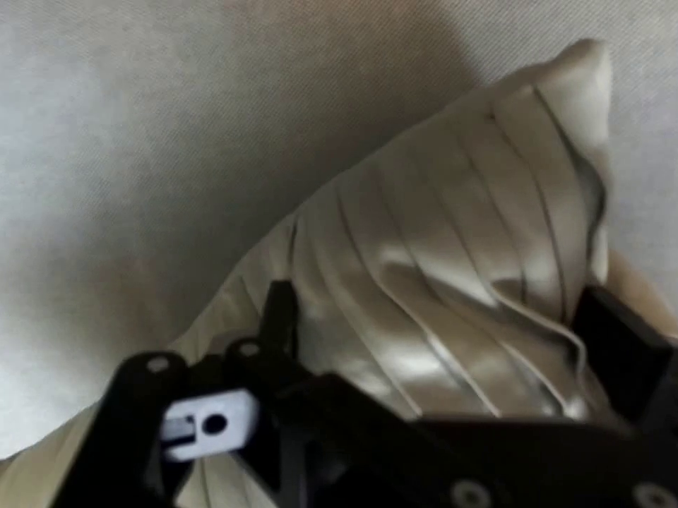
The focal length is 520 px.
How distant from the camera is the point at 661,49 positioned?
0.18 m

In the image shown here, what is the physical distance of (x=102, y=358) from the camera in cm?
27.2

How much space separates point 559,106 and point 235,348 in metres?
0.11

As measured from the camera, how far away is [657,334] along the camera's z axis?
12.8cm

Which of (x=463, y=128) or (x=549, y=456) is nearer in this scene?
(x=549, y=456)

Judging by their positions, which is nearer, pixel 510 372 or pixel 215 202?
pixel 510 372

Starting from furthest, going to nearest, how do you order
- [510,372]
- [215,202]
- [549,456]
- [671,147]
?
[215,202], [671,147], [510,372], [549,456]

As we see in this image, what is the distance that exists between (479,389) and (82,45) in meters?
0.22

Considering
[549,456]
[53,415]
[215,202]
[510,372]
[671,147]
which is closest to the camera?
[549,456]

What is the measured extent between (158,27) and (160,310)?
0.427ft

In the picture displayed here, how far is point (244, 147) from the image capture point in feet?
0.73

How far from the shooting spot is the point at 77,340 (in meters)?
0.27

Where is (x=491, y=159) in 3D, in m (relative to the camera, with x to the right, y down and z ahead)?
(0.043, -0.027, 0.148)

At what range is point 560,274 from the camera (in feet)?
0.47

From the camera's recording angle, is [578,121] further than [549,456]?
Yes

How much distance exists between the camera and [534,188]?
0.472 feet

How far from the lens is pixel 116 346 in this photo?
0.27 metres

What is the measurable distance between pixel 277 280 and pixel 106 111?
0.14 m

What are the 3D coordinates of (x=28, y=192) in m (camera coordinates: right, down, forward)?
(-0.151, -0.030, 0.250)

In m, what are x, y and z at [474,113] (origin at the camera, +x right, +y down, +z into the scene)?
(0.040, -0.042, 0.156)

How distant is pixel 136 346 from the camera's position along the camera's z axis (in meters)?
0.27

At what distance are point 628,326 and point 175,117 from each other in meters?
0.19

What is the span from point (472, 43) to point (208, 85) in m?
0.11
